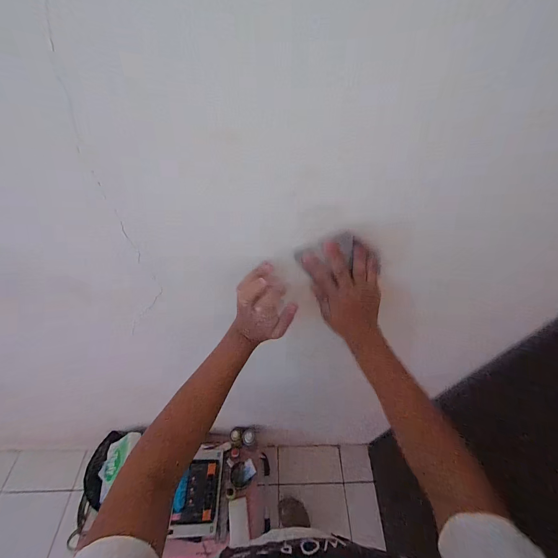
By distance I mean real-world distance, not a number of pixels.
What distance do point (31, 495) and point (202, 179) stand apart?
6.147 ft

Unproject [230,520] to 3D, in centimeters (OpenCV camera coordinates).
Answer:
(-18.1, 89.5, 103.1)

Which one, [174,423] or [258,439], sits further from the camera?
[258,439]

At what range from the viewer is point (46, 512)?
4.698 feet

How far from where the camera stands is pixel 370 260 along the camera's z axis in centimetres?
38.0

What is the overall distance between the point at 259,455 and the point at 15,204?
4.859 feet

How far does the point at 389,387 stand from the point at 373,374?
0.03m

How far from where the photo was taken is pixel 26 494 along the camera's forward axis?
138.5cm

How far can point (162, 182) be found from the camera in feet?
1.74

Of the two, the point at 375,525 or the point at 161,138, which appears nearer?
the point at 161,138

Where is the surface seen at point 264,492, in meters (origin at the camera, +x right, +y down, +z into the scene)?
(-0.067, 1.023, 1.331)

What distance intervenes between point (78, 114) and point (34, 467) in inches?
72.52

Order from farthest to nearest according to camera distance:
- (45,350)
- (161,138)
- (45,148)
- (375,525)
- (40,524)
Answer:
(40,524) > (375,525) > (45,350) > (161,138) > (45,148)

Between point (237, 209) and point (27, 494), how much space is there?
1847mm

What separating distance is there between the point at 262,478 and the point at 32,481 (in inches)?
45.87

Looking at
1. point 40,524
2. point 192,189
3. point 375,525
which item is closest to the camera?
point 192,189

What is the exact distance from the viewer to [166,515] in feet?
1.06

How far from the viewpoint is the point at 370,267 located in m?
0.39

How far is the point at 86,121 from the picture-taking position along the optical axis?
40.5cm

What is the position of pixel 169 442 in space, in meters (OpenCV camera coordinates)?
(-0.140, 0.209, 0.356)

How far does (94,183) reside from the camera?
41.6cm

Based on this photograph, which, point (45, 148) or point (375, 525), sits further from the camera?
point (375, 525)

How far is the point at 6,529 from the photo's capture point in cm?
130.5
